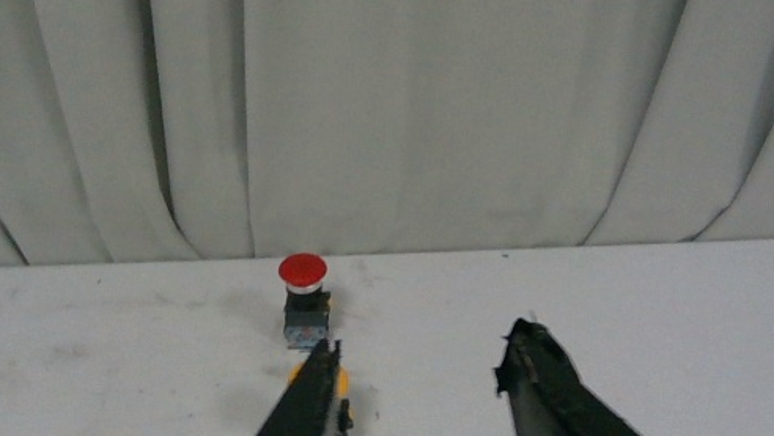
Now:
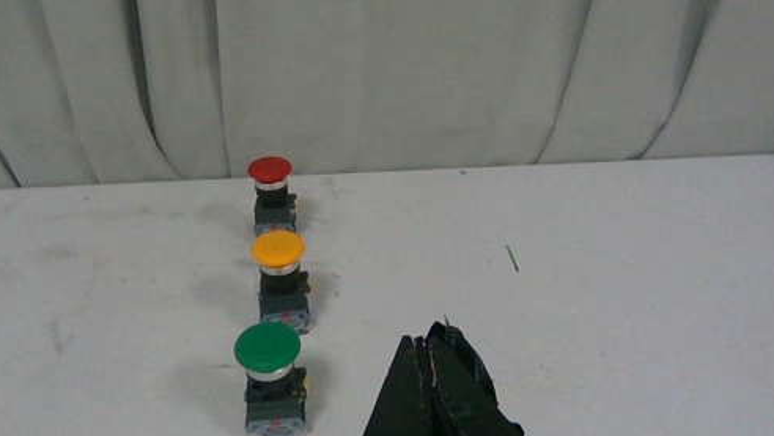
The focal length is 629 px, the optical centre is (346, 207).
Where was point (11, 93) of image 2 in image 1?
[19, 173]
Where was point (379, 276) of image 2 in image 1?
[423, 391]
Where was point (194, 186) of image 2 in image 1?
[215, 267]
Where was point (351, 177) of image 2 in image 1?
[385, 259]
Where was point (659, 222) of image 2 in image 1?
[726, 324]
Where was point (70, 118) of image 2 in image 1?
[82, 198]
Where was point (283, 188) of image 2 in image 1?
[317, 290]
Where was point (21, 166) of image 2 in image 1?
[29, 244]
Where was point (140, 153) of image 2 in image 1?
[158, 233]
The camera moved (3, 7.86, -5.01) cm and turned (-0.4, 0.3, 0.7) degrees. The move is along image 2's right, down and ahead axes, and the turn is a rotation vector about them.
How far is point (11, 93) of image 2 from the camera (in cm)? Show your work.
In image 1: (19, 173)
Lens distortion: small
Corrected for the turn = (19, 173) rotated by (0.4, -0.3, -0.7) degrees = (14, 173)
Shift in y = 173 - 93 = 80 px
Pixels from centre = 173 - 207 = -34 px
Depth = (focal length * move down - pixels from centre * move ahead) / shift = (629 * 7.86 - (-34) * (-5.01)) / 80 = (4943.94 - 170.34) / 80 = 4773.6 / 80 = 59.7 cm
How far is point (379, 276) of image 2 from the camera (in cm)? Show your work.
In image 1: (423, 391)
Lens distortion: small
Corrected for the turn = (423, 391) rotated by (0.4, -0.3, -0.7) degrees = (422, 385)
Shift in y = 385 - 276 = 109 px
Pixels from centre = 385 - 207 = 178 px
Depth = (focal length * move down - pixels from centre * move ahead) / shift = (629 * 7.86 - 178 * (-5.01)) / 109 = (4943.94 - (-891.78)) / 109 = 5835.72 / 109 = 53.5 cm
